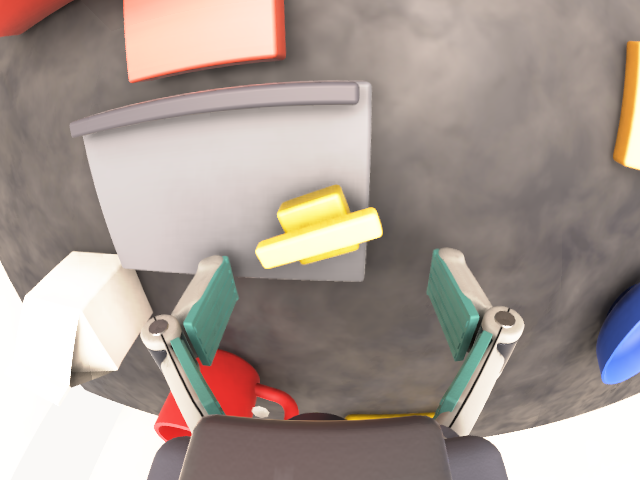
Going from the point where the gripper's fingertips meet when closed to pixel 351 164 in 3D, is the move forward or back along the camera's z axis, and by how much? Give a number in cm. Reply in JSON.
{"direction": "back", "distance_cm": 1.8}

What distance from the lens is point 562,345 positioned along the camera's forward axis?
20.1cm

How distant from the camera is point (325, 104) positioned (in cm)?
9.6

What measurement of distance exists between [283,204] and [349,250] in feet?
0.105

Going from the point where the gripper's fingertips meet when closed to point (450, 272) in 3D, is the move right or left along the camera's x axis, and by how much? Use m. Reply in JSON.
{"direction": "right", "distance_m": 0.046}

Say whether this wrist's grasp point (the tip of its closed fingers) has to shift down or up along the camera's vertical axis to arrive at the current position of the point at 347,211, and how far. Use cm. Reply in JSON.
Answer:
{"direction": "up", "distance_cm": 2.8}

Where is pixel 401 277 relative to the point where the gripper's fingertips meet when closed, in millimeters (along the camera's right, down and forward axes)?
(43, 5, 41)

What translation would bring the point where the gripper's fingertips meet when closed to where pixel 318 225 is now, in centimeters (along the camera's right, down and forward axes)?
(-0.5, -2.2, -2.3)

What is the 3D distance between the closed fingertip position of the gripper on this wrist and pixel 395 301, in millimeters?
69

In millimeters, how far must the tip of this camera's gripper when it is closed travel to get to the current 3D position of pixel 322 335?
87

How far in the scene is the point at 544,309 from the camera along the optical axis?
0.182m

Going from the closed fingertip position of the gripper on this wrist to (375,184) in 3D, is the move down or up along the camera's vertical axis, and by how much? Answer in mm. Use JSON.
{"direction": "up", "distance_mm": 44}

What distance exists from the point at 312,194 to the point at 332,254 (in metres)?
0.025

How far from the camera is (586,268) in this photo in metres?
0.161

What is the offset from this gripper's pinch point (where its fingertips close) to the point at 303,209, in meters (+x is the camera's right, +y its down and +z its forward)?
(-0.011, -0.028, -0.021)

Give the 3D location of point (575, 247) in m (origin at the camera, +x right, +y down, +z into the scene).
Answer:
(0.168, 0.005, 0.154)

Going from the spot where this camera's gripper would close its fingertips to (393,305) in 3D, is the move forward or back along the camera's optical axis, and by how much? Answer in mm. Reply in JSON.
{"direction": "forward", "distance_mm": 52}

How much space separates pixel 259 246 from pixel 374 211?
0.045 meters

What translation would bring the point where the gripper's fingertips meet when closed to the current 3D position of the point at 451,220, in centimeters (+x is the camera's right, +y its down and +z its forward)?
(6.5, -2.7, 2.0)

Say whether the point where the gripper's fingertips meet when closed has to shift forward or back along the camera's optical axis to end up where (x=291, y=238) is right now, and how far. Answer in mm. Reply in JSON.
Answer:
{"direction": "back", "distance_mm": 23}
